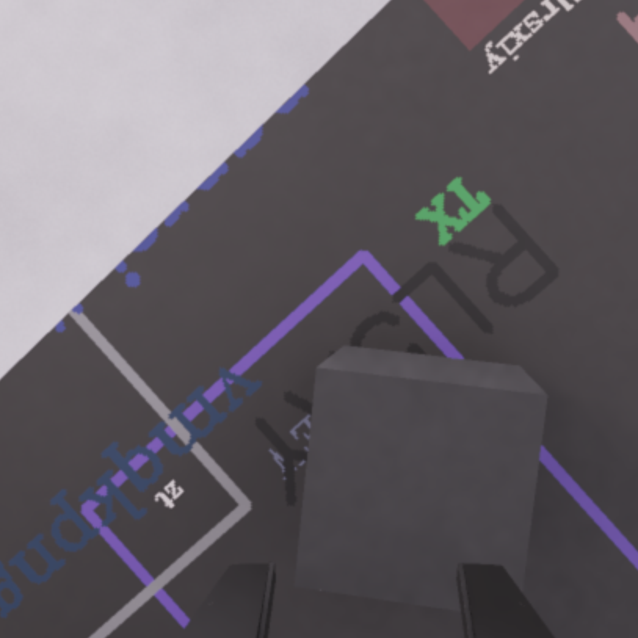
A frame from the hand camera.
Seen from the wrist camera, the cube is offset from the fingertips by 0.01 m right.
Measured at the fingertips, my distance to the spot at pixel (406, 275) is 0.09 m.
